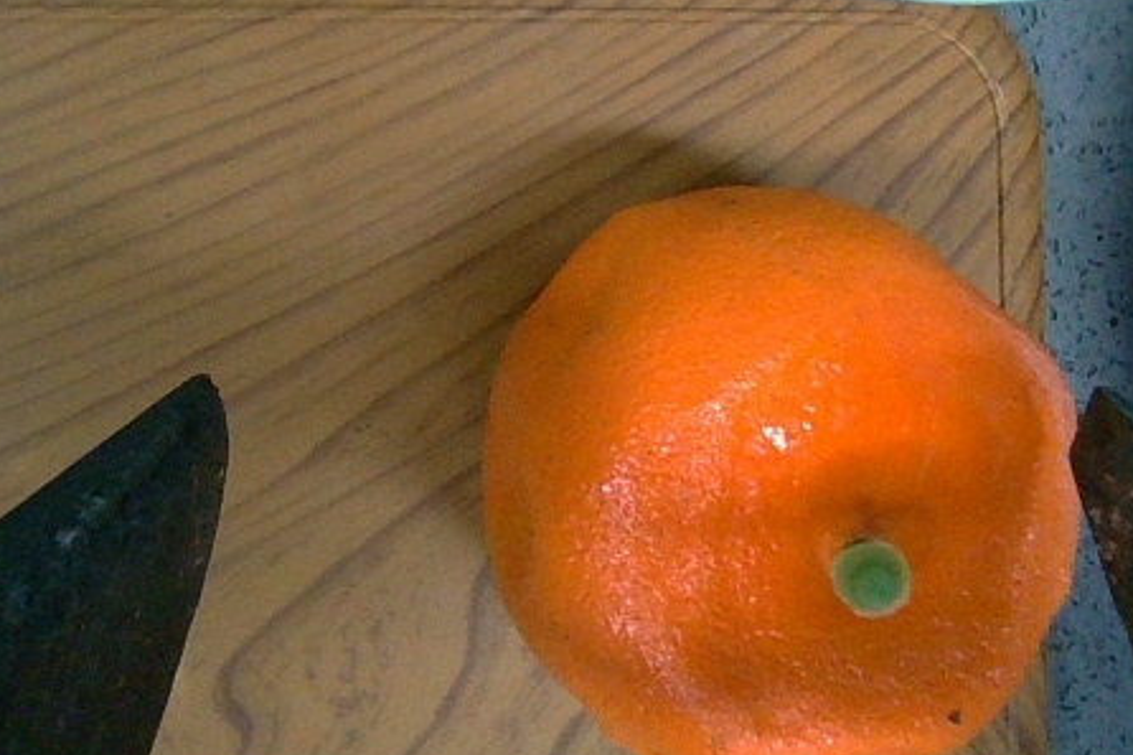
Width-wise, the orange at [783, 504] comes in at 6.8 centimetres.
The orange at [783, 504] appears at a camera distance of 10.1 centimetres.
